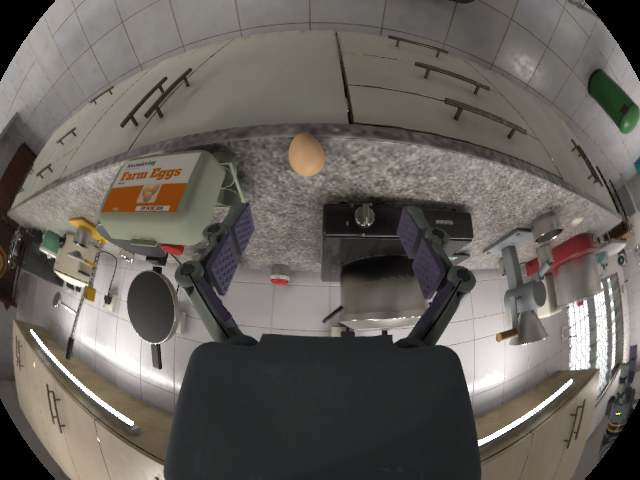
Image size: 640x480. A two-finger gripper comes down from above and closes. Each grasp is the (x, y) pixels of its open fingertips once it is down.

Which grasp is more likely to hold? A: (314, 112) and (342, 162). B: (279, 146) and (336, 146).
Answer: B

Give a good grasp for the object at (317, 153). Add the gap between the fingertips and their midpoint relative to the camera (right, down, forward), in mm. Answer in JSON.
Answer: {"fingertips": [[281, 145], [334, 149]], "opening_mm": 62, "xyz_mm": [-14, -108, 235]}

